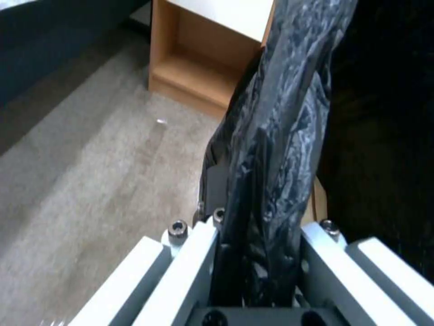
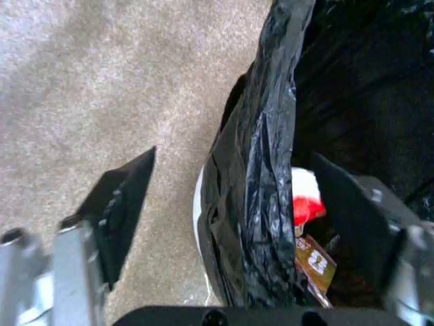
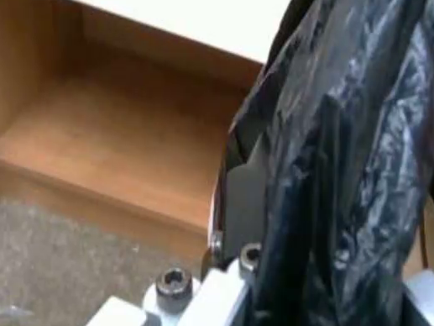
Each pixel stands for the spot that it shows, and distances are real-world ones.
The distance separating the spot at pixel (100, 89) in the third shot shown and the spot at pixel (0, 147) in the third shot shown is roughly 17.6 cm.
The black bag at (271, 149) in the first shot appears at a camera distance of 7.5 cm.
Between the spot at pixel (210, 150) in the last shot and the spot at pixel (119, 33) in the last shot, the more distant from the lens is the spot at pixel (119, 33) in the last shot.
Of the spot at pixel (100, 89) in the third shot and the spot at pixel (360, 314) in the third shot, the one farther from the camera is the spot at pixel (100, 89) in the third shot.
